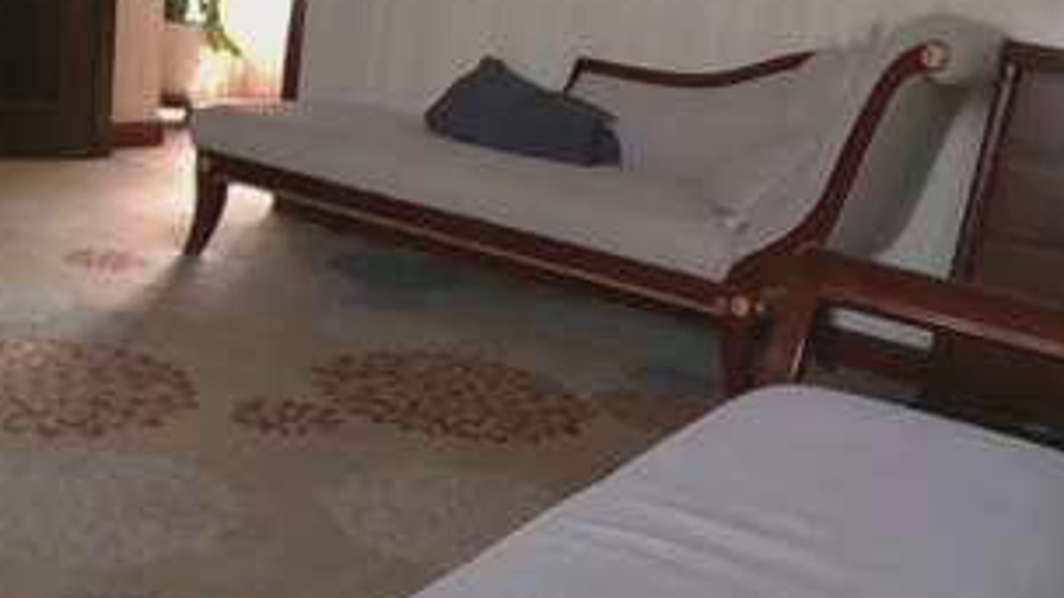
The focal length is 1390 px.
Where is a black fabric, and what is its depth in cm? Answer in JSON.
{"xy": [495, 110], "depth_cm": 350.2}
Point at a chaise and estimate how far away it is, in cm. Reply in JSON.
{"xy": [782, 155], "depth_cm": 303.0}
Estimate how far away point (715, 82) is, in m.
3.535
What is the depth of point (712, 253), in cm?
298.0
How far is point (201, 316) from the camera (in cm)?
302.4
